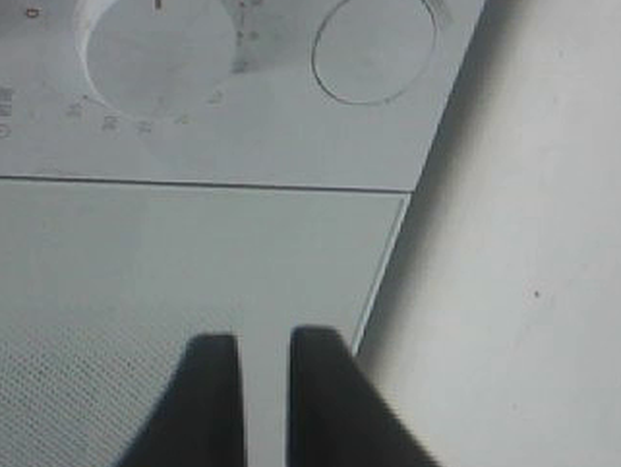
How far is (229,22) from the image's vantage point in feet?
0.73

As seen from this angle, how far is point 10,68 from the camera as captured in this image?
22.8cm

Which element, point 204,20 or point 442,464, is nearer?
point 204,20

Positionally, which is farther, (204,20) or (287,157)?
(287,157)

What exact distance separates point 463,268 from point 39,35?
138mm

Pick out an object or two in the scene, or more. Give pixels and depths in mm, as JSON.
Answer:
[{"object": "round button", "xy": [378, 43], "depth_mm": 258}]

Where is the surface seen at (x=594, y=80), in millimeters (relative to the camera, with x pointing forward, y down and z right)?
(244, -38, 70)

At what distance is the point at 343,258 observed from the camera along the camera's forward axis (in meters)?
0.30

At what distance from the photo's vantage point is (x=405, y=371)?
312 mm

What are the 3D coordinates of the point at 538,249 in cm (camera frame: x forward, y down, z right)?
(25.9, 0.4, 5.9)

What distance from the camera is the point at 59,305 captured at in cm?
27.7

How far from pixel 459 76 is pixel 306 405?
0.688 feet

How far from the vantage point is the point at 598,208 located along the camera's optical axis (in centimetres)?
24.0

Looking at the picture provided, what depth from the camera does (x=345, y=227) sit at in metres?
0.29

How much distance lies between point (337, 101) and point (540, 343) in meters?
0.08

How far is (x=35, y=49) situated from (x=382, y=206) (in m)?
0.12

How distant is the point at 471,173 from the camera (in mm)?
289
